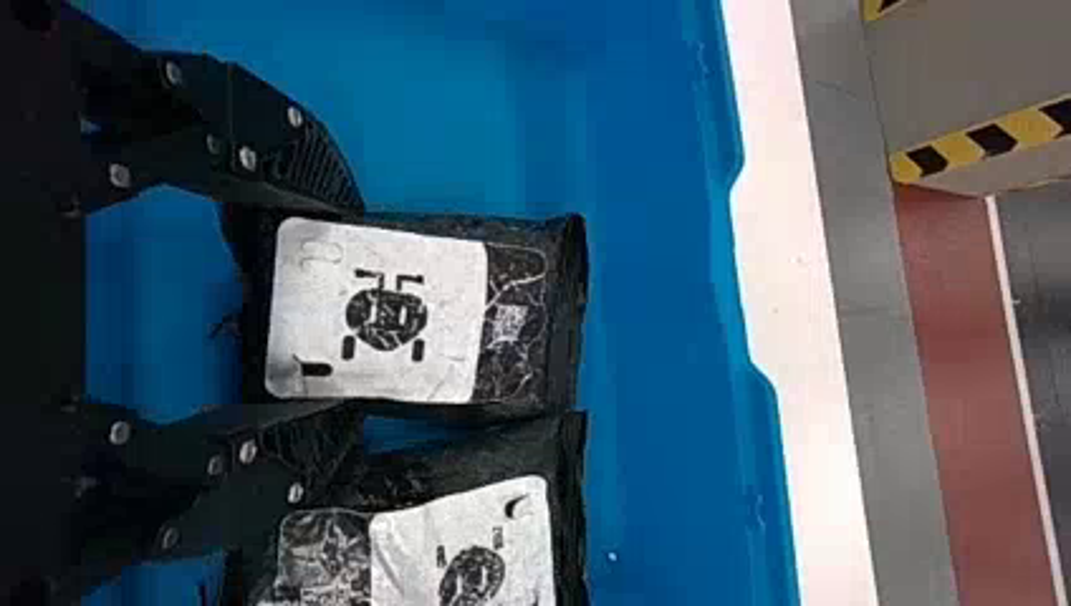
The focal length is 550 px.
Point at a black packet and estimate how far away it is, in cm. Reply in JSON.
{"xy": [471, 284], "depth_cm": 19.9}
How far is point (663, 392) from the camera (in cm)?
23.4
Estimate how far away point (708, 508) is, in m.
0.215
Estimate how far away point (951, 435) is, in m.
1.995
